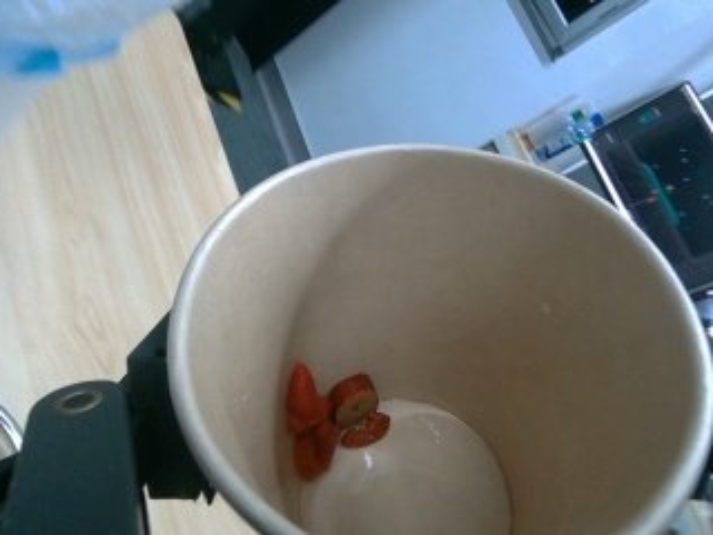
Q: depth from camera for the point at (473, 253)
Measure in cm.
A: 11.1 centimetres
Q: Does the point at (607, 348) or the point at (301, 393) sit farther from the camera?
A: The point at (301, 393)
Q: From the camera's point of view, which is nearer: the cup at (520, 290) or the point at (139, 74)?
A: The cup at (520, 290)
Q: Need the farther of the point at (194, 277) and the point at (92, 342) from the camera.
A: The point at (92, 342)
